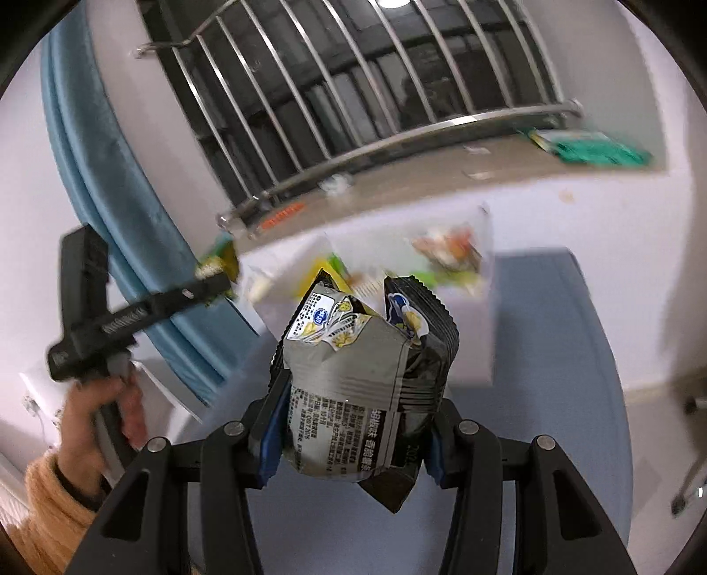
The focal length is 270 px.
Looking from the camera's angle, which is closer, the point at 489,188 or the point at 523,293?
the point at 523,293

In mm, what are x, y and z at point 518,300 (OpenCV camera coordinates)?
(227, -7, 315)

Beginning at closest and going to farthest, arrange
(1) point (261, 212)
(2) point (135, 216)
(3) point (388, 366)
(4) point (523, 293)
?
(3) point (388, 366)
(4) point (523, 293)
(2) point (135, 216)
(1) point (261, 212)

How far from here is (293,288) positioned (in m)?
0.418

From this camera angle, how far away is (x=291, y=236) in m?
0.563

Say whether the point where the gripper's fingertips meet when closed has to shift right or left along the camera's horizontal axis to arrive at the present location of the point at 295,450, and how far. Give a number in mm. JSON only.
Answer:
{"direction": "left", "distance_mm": 20}

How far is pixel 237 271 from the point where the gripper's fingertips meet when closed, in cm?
15.2

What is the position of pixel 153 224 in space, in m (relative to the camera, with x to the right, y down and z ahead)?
(-0.526, -0.216, 0.567)

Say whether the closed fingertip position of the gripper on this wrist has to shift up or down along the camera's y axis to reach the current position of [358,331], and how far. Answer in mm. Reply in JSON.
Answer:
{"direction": "up", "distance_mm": 27}

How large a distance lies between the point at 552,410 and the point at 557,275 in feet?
0.722

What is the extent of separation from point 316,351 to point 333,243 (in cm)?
40.8

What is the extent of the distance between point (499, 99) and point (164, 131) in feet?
3.560

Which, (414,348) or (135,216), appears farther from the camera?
(135,216)

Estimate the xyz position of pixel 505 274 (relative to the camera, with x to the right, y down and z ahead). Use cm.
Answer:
(23.9, -4.8, 36.6)

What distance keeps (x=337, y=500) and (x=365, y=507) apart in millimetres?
30

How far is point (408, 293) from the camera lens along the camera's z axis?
108 millimetres

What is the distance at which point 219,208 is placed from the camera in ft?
2.821

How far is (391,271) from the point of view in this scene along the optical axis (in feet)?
1.514

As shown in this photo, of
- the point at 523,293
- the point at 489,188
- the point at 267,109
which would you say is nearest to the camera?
the point at 523,293

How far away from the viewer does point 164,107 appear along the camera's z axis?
60.0 cm

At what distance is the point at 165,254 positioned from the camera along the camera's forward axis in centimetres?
60.2

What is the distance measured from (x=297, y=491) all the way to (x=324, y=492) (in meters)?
0.033

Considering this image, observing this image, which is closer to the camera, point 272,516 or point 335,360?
point 335,360

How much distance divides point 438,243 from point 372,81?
2.293 ft

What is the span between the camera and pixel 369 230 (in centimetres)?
43.0

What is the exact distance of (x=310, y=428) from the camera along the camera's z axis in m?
0.083

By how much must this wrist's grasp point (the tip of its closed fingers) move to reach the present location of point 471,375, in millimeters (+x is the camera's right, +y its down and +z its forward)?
(123, 35, 122)
